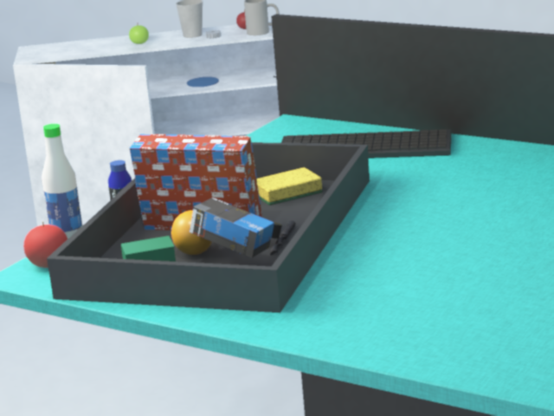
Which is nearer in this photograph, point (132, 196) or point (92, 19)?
point (132, 196)

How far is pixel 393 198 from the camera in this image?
8.932 ft

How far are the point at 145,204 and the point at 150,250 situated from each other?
0.711 ft

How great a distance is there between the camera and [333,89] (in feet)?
10.410

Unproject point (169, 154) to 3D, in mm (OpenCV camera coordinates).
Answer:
(-192, -95, 2572)

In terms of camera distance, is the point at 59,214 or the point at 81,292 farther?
the point at 59,214

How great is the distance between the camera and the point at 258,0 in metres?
4.565

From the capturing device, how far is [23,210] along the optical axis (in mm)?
5428

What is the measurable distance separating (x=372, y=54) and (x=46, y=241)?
3.034ft

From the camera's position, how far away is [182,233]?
2.496 meters

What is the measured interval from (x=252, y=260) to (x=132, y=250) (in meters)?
0.208

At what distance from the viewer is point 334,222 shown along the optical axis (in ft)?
8.482

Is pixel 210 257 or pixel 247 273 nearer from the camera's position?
pixel 247 273

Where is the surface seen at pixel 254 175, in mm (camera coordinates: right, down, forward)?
(-41, -58, 2595)

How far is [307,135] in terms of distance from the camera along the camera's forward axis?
306.2cm

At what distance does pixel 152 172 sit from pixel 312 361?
609 millimetres

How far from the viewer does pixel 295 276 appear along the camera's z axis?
2367 millimetres
